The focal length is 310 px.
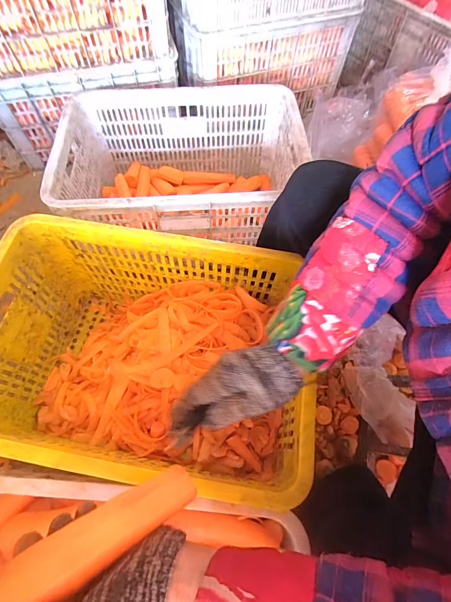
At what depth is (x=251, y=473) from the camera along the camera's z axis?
0.495 metres

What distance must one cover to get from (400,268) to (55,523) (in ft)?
1.195

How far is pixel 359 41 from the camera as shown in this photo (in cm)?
103.0

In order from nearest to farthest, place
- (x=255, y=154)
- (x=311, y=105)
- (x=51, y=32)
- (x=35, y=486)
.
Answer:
1. (x=35, y=486)
2. (x=51, y=32)
3. (x=255, y=154)
4. (x=311, y=105)

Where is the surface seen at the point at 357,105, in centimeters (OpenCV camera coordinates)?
(39.6, -58.7, 92.7)

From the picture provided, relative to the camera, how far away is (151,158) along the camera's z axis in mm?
873

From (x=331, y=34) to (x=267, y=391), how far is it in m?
1.085

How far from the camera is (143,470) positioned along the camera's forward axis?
0.375 meters

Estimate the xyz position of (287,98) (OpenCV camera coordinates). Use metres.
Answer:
(0.145, -0.475, 0.722)

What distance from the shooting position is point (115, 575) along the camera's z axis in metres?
0.214

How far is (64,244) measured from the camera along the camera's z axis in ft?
1.896

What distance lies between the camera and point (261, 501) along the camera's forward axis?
1.192ft

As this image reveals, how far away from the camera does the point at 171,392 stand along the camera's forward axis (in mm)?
530

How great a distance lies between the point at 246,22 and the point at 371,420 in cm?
102.6

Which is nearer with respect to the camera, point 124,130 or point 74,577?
point 74,577

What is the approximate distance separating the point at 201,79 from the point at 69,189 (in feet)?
1.824

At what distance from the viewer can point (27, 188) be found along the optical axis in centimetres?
94.4

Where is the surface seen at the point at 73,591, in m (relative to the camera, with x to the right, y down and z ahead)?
(-0.106, 0.203, 0.213)

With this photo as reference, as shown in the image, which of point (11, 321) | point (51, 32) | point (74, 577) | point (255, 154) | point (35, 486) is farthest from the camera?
point (255, 154)

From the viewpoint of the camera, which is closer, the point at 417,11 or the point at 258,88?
the point at 258,88

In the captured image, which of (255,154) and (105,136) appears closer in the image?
(105,136)

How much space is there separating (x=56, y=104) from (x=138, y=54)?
0.834ft

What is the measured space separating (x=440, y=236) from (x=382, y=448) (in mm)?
500
